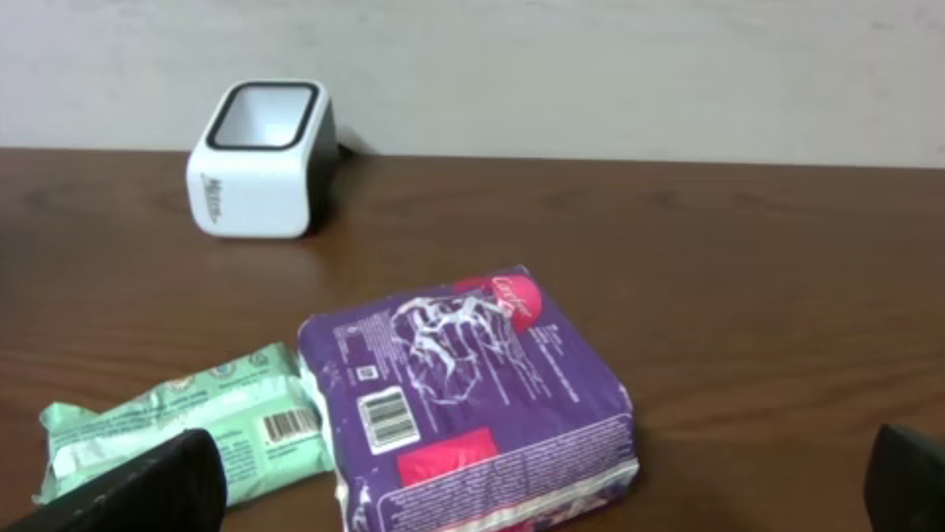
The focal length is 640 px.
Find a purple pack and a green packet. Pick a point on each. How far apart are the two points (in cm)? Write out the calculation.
Purple pack: at (477, 408), depth ≈ 24.4 cm
Green packet: at (241, 399), depth ≈ 28.5 cm
Difference in the image plane ≈ 11.0 cm
Depth difference = 28.5 − 24.4 = 4.1 cm
Distance = √(difference in the image plane² + depth difference²) = √(11.0² + 4.1²) = 11.7 cm
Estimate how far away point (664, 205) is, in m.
0.521
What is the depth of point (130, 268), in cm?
44.1
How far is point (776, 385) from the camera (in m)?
0.345
